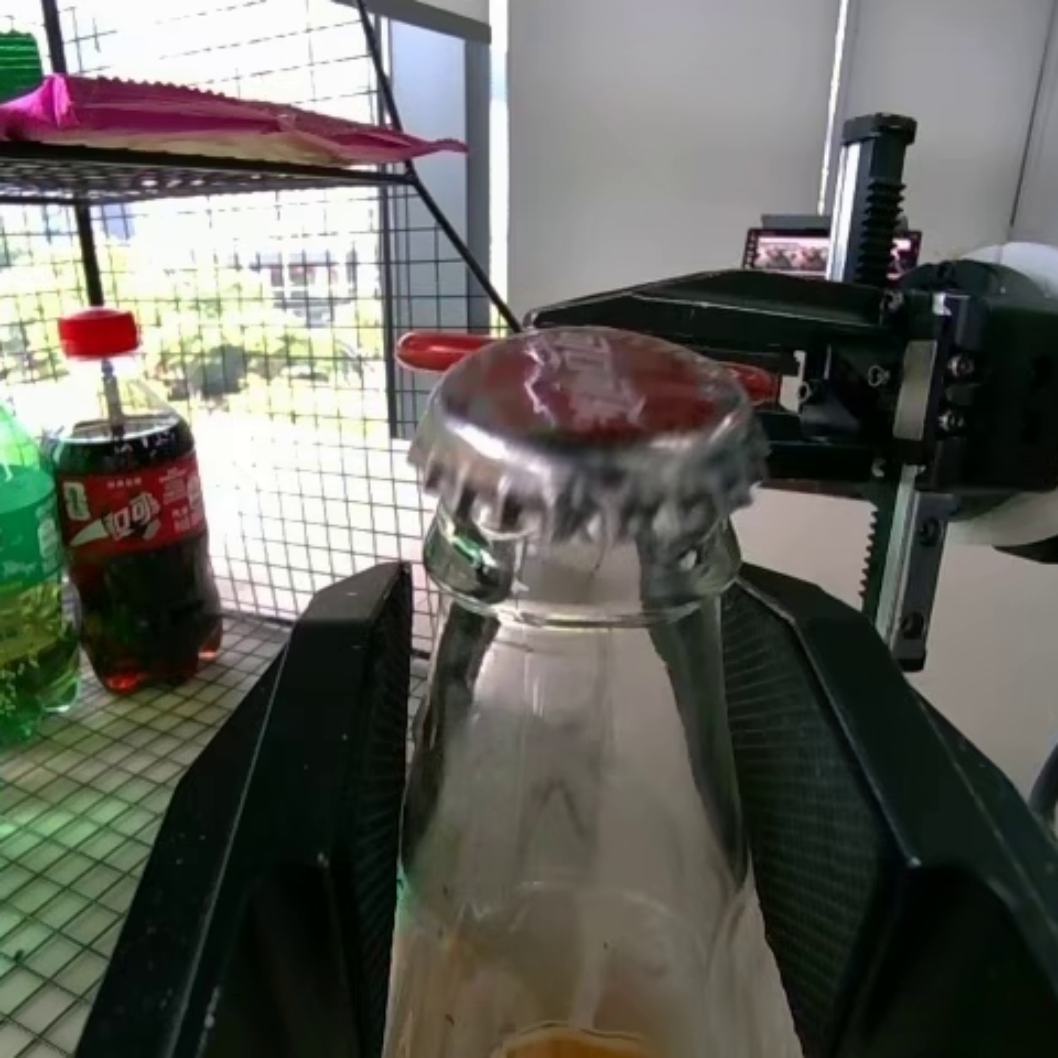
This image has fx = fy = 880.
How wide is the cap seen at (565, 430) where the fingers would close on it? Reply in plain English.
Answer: About 31 millimeters.
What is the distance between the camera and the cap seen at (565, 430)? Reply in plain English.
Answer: It's 73 millimeters away.
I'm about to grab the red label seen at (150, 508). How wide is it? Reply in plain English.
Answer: 30 millimeters
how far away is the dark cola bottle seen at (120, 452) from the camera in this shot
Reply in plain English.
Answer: It's 330 millimeters away.
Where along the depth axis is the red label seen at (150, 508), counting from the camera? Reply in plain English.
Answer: Its depth is about 338 millimeters.
